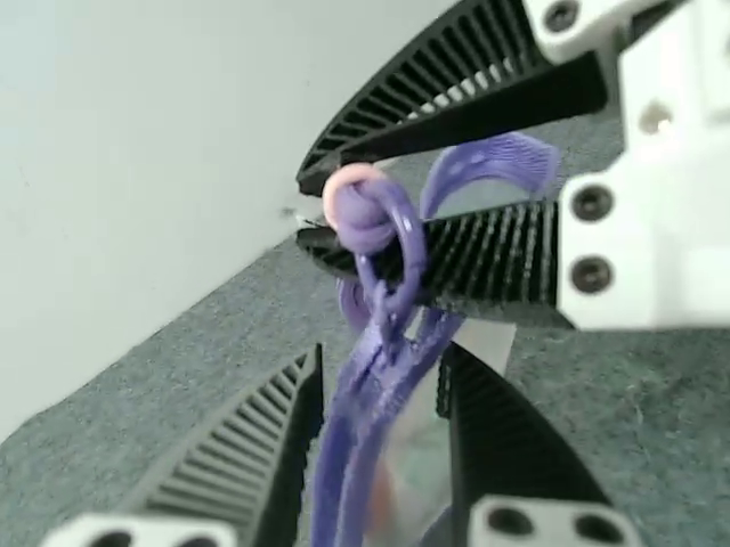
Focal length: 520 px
1. How far is the point at (302, 119) from me, looking through this camera (cm)? Digits only.
52.3
2. Say the depth of the point at (17, 389). (Unit: cm) Digits only.
38.5
3. How far into the scene is the point at (582, 127), counting from the camera (cm)? Digits only.
44.0
